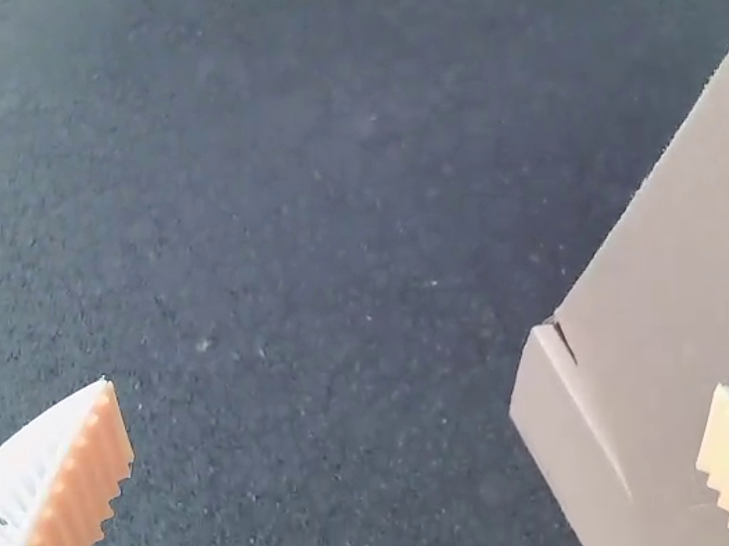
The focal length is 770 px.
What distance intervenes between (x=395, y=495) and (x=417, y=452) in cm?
1.8

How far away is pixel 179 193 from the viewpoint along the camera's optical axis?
12.77 inches

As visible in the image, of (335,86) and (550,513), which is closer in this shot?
(550,513)

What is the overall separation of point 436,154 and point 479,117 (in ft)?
0.091

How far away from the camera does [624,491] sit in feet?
0.660

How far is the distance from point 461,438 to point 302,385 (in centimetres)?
6.3

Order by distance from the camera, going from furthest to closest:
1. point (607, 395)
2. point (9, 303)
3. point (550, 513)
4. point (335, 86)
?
point (335, 86)
point (9, 303)
point (550, 513)
point (607, 395)

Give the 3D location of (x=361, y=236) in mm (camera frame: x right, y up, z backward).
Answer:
(-1, 15, -311)

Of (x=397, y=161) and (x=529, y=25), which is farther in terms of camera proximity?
(x=529, y=25)

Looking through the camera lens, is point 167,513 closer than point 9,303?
Yes

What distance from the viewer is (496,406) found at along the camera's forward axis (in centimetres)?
28.0

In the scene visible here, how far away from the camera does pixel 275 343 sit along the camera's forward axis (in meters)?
0.295

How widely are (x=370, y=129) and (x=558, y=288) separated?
0.107 metres

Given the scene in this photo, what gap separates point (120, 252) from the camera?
0.315 metres

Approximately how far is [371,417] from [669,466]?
0.434 ft

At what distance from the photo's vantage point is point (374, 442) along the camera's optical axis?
0.278 meters

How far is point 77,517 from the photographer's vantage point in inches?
4.09

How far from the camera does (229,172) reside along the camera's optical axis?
0.327 meters

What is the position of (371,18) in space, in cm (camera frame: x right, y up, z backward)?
(0.2, 12.4, -35.7)

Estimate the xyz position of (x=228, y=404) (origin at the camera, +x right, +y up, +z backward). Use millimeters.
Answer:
(-53, -50, -287)

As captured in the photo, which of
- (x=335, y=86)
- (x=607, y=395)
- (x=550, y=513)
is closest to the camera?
(x=607, y=395)

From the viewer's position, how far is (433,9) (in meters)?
0.357
